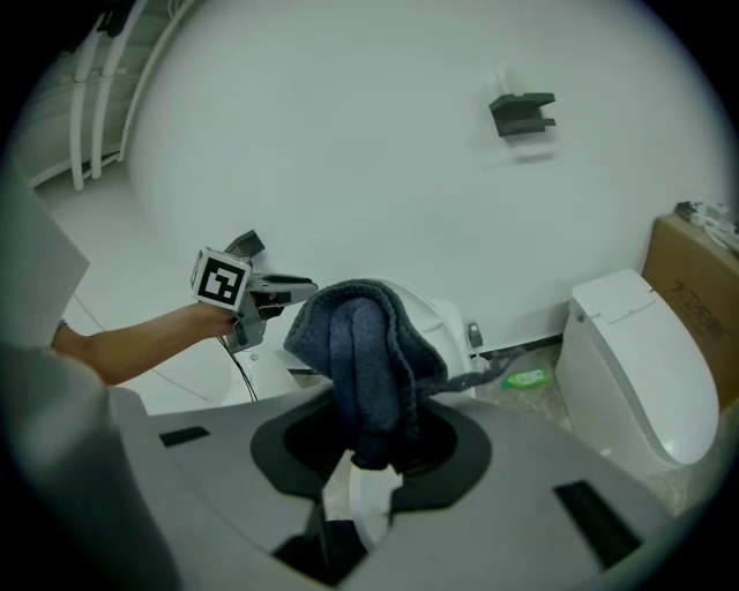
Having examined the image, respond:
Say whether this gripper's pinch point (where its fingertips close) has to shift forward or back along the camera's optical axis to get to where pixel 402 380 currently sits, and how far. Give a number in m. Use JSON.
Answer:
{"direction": "back", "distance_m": 0.029}

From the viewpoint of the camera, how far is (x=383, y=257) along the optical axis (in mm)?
643

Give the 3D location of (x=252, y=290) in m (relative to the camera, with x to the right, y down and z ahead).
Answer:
(-0.179, -0.010, 0.230)

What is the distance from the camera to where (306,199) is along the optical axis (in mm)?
560

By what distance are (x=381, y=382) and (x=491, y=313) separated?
2.648 ft

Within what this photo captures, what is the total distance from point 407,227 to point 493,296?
45.4 centimetres

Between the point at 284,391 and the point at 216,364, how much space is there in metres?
0.768

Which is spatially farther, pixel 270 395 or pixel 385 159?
pixel 270 395

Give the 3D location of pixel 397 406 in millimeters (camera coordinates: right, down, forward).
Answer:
(12, 52, 74)

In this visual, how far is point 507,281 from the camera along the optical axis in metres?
0.584

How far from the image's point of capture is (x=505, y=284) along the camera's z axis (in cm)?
59.5

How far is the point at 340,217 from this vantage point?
0.581m

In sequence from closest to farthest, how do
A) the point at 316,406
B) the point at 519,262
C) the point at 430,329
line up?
the point at 316,406 → the point at 430,329 → the point at 519,262

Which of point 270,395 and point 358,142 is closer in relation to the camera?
point 358,142

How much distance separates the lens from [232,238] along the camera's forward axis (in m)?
0.715

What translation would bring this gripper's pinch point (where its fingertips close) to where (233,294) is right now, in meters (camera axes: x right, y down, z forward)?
(-0.179, -0.056, 0.091)

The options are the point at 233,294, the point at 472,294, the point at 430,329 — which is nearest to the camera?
the point at 233,294

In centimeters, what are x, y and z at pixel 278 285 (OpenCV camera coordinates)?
(-15.7, -1.9, 27.1)

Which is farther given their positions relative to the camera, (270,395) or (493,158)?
(270,395)

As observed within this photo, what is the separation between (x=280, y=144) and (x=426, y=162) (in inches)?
19.61

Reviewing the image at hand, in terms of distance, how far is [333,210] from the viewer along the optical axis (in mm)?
571

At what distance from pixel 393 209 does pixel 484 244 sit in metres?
0.336

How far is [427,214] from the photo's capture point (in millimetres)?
518

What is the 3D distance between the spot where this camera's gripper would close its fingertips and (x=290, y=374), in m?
1.193

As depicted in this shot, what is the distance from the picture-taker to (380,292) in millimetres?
95

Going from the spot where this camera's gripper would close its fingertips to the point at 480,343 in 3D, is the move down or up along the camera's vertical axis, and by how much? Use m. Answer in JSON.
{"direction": "down", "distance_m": 0.149}

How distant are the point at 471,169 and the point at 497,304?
0.537 metres
